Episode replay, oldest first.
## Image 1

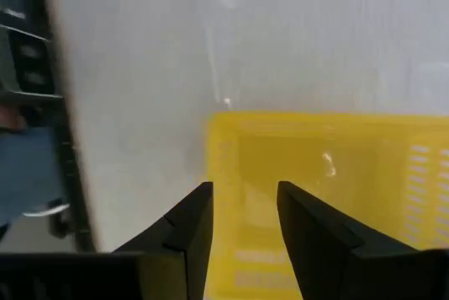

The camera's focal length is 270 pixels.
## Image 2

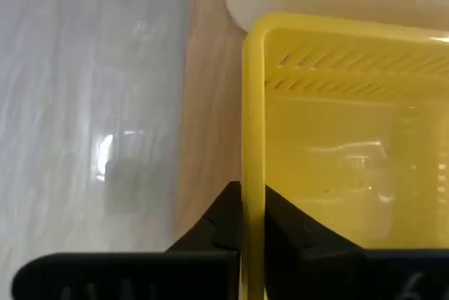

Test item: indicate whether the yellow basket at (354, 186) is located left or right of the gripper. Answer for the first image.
right
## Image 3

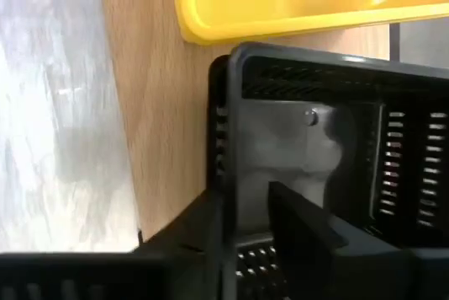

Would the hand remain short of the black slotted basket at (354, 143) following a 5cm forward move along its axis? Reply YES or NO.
YES
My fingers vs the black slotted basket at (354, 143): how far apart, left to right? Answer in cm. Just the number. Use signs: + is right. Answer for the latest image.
+8.2
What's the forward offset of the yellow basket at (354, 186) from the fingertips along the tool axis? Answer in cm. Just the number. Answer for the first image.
8.8
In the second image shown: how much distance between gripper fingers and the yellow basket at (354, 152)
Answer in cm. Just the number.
10.7
